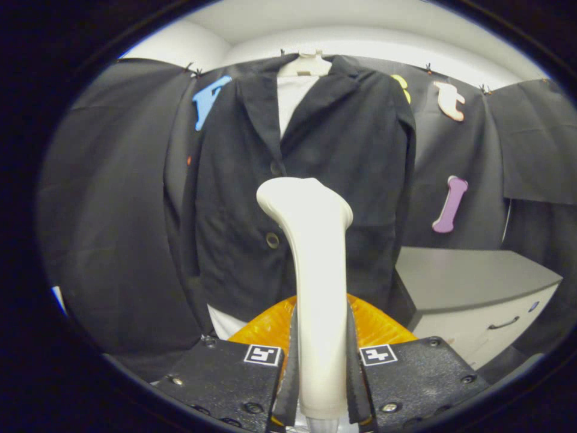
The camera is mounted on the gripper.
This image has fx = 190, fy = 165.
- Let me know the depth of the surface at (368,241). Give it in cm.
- 26.4 centimeters
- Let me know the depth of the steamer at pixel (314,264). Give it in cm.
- 12.2 centimeters
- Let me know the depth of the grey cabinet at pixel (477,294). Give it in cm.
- 16.9 centimeters
